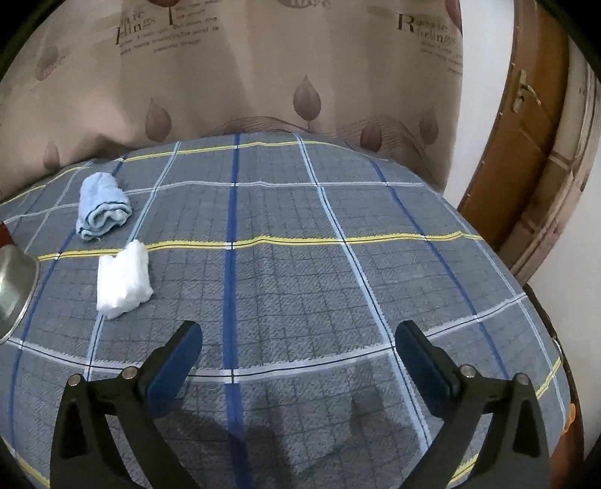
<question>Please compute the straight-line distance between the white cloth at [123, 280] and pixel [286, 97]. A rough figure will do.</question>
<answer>Just about 385 mm.</answer>
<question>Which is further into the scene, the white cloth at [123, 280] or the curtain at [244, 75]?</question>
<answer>My answer is the curtain.</answer>
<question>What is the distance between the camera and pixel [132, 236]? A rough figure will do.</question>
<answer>Looks like 184 mm.</answer>
